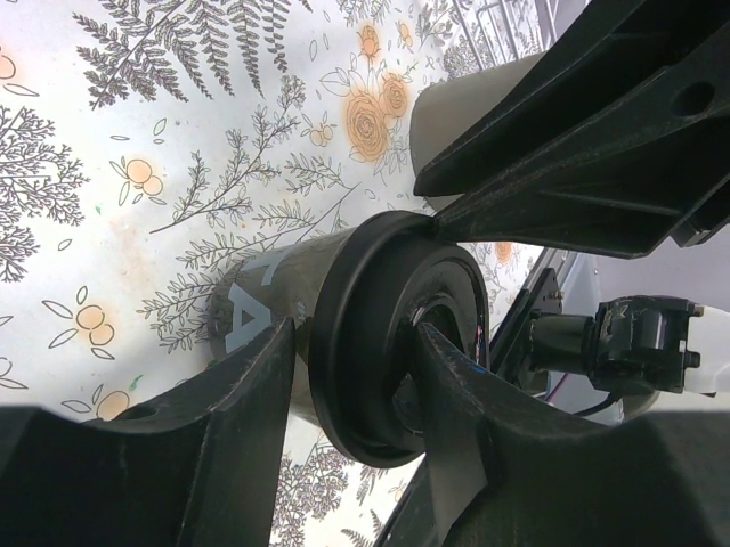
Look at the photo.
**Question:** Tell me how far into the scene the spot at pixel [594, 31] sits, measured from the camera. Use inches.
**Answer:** approx. 5.4 inches

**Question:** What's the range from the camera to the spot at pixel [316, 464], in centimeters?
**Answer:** approx. 25.7 centimeters

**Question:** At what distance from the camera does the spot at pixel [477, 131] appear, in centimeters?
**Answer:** approx. 15.3 centimeters

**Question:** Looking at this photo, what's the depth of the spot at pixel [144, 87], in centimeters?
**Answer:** approx. 18.3 centimeters

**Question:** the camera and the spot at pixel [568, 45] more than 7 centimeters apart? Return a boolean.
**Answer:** true

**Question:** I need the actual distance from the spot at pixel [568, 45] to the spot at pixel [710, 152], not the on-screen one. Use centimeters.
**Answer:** approx. 5.4 centimeters

